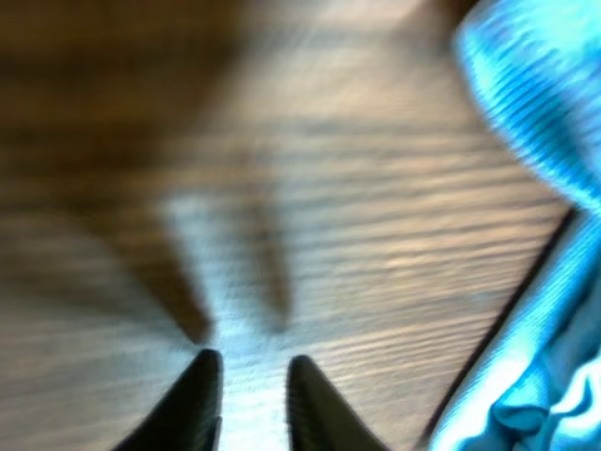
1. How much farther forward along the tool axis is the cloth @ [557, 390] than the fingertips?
23 mm
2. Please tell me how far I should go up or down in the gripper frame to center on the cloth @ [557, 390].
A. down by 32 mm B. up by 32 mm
A.
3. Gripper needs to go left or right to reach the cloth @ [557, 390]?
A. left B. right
B.
